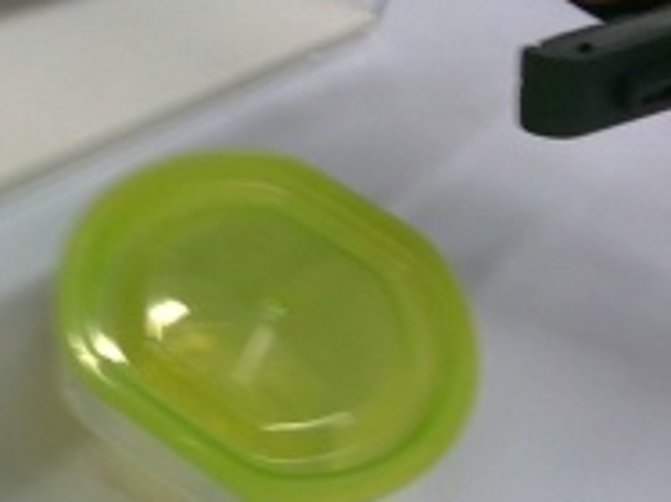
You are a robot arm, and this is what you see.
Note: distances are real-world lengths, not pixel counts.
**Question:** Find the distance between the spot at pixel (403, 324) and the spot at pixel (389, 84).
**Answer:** Approximately 0.219 meters.

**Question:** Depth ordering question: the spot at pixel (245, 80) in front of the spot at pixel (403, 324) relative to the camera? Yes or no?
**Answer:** No.

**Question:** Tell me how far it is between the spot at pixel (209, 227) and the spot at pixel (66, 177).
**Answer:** Approximately 0.095 meters.

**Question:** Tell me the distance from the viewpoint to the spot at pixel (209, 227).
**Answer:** Approximately 0.209 meters.

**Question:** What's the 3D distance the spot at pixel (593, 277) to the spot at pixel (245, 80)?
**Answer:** Approximately 0.173 meters.

